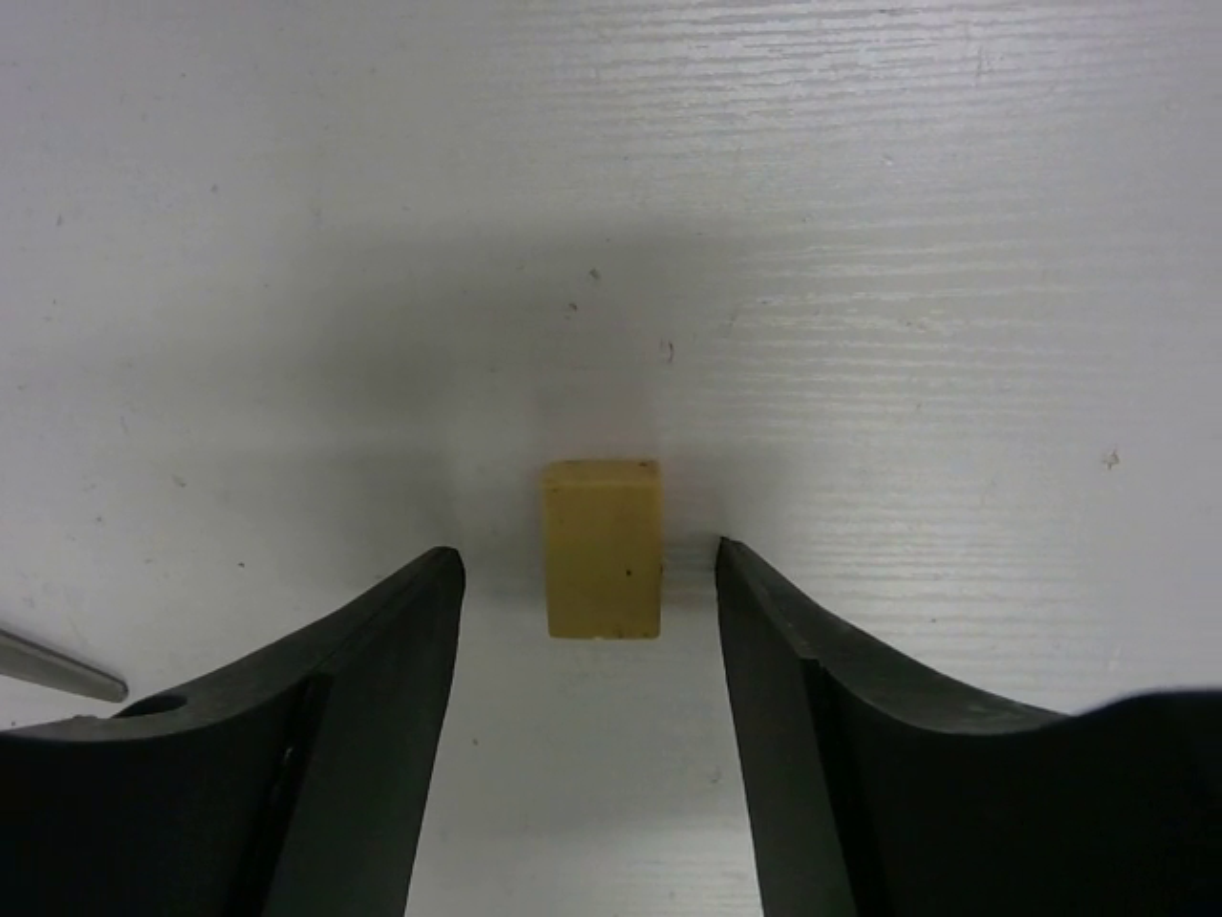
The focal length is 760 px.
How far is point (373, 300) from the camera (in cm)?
13.9
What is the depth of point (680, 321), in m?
0.137
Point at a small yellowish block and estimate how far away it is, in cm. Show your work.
Pixel: (600, 505)
Edges: (602, 461), (602, 637)
Size in the image = 637 - 461 = 176 px
True size ≈ 3.4 cm
Distance = focal length * true size / size in the image = 760 * 3.4 / 176 = 14.7 cm
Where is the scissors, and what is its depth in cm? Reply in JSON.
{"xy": [27, 660], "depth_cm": 17.0}
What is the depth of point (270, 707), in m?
0.072
